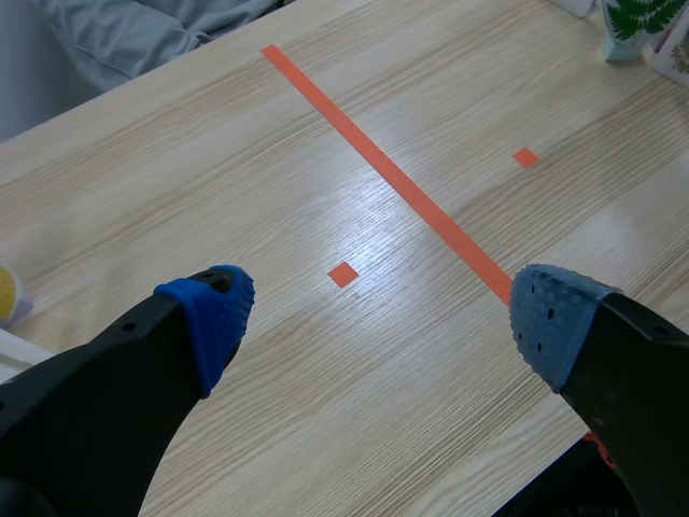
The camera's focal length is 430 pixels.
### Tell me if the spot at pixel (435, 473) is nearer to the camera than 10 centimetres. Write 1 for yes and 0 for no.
0

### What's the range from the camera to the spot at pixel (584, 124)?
about 42.9 centimetres

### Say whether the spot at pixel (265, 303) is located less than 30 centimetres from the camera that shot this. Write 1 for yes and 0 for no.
0

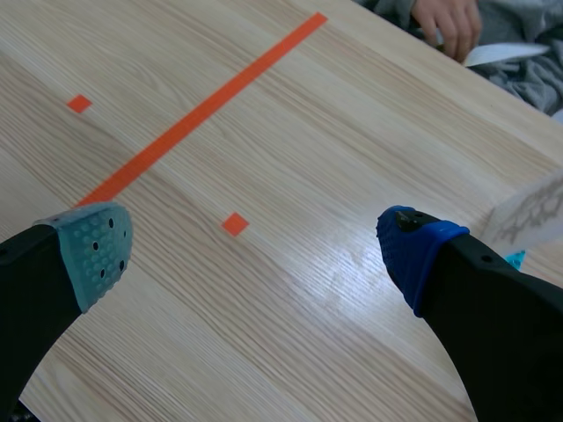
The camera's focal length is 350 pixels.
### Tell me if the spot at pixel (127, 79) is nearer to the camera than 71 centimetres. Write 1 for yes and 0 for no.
1

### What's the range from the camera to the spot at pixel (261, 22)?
about 46.4 centimetres

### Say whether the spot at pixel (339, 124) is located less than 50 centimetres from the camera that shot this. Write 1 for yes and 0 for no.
1

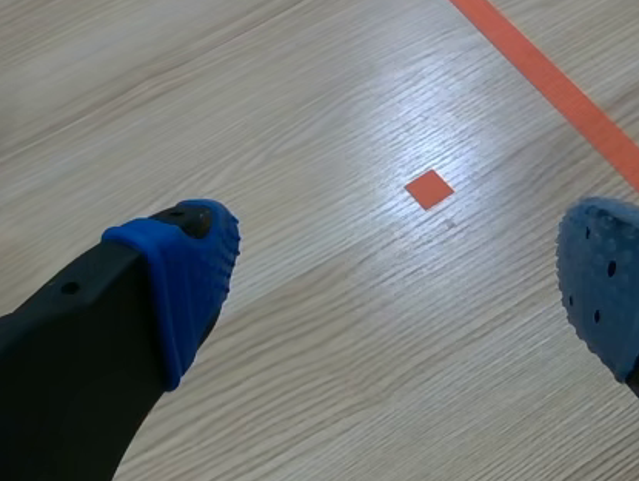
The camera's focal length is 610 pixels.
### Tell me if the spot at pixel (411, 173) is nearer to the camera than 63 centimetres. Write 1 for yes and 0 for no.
1

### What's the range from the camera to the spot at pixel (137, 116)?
about 39.2 centimetres

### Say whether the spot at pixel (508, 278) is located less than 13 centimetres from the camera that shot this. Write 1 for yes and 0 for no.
0

